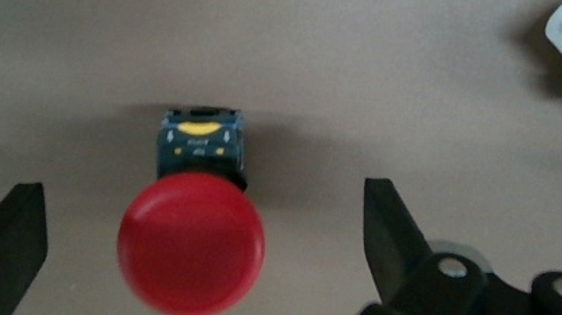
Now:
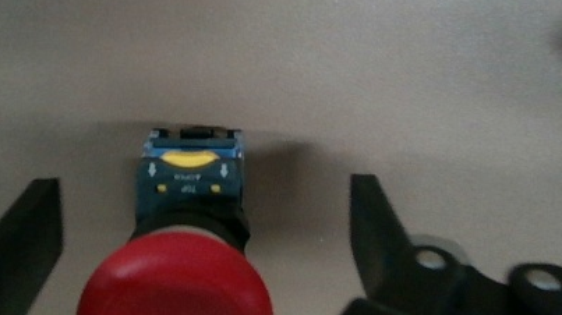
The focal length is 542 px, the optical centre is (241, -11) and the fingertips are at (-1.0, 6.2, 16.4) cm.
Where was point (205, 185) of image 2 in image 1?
[211, 148]
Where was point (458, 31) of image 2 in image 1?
[420, 26]
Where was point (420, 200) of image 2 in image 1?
[392, 168]
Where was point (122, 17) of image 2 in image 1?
[140, 18]
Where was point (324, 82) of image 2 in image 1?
[309, 70]
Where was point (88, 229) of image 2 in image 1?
[113, 194]
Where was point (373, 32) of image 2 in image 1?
[349, 28]
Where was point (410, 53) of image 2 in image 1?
[381, 45]
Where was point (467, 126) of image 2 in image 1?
[430, 105]
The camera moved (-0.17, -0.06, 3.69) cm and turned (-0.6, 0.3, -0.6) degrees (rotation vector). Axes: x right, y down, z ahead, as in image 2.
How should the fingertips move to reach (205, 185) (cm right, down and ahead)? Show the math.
In image 1: (211, 148)
Lens distortion: small
Corrected for the turn = (211, 148) rotated by (0.6, -0.3, 0.6) degrees = (207, 142)
Shift in y = 142 - 185 = -43 px
Pixels from centre = 142 - (-11) = 153 px
Depth = (focal length * move down - pixels from centre * move ahead) / shift = (542 * (-0.06) - 153 * 3.69) / (-43) = (-32.52 - 564.57) / (-43) = -597.09 / (-43) = 13.9 cm
Right of the camera = (x - centre x) * depth / focal length = (205 - 241) * 13.9 / 542 = -0.9 cm
Down from the camera = (y - centre y) * depth / focal length = (185 - (-11)) * 13.9 / 542 = 5.0 cm
From the fingertips = (right, down, depth) - fingertips = (-0.9, 5.0, 13.9) - (-1.0, 6.2, 16.4) = (0.1, -1.2, -2.5) cm
Between the fingers? maybe
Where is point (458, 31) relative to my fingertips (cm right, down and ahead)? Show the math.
In image 1: (420, 26)
Lens distortion: small
Corrected for the turn = (420, 26) rotated by (0.6, -0.3, 0.6) degrees = (416, 22)
Shift in x = 416 - 458 = -42 px
Pixels from centre = 416 - 241 = 175 px
Depth = (focal length * move right - pixels from centre * move ahead) / shift = (542 * (-0.17) - 175 * 3.69) / (-42) = (-92.14 - 645.75) / (-42) = -737.89 / (-42) = 17.6 cm
Right of the camera = (x - centre x) * depth / focal length = (458 - 241) * 17.6 / 542 = 7.0 cm
Down from the camera = (y - centre y) * depth / focal length = (31 - (-11)) * 17.6 / 542 = 1.4 cm
From the fingertips = (right, down, depth) - fingertips = (7.0, 1.4, 17.6) - (-1.0, 6.2, 16.4) = (8.0, -4.8, 1.2) cm
Between the fingers? no
